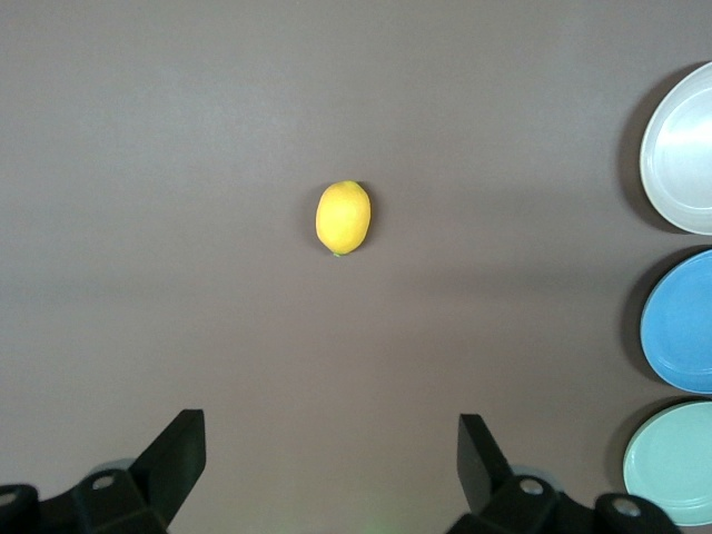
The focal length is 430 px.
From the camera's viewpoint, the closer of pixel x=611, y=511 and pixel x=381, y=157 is pixel x=611, y=511.
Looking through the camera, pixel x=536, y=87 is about 497 mm away.
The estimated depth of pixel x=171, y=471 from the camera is 123 mm.
